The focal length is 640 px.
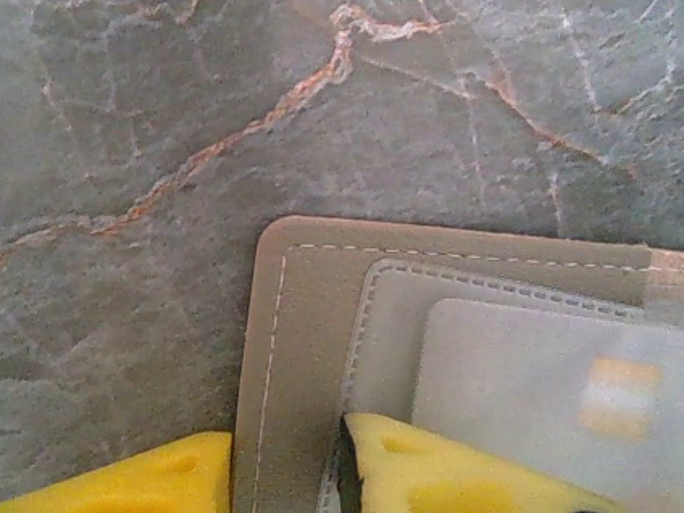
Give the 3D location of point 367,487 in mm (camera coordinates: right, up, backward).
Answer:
(3, -26, -73)

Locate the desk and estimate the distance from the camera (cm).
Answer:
(63, 63), 7.2 cm

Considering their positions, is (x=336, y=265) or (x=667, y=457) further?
(x=667, y=457)

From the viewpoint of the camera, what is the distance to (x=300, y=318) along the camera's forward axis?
91 mm

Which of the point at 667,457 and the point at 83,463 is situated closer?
the point at 83,463

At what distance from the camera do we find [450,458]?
0.257 feet

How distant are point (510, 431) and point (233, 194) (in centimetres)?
5.9

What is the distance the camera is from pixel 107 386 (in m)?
0.087

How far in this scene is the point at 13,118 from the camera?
2.84 inches

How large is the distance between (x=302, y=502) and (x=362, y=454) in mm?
26

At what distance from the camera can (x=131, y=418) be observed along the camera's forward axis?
0.292 feet

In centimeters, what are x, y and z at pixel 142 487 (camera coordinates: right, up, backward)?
(-2.3, -2.6, -7.2)

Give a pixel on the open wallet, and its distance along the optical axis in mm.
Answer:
(297, 305), 90 mm

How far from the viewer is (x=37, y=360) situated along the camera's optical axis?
0.271ft

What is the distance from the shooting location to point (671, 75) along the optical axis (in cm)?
9.5

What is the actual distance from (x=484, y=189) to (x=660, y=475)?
58 millimetres

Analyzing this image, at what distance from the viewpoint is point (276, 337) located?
90 millimetres

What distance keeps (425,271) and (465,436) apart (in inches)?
1.13
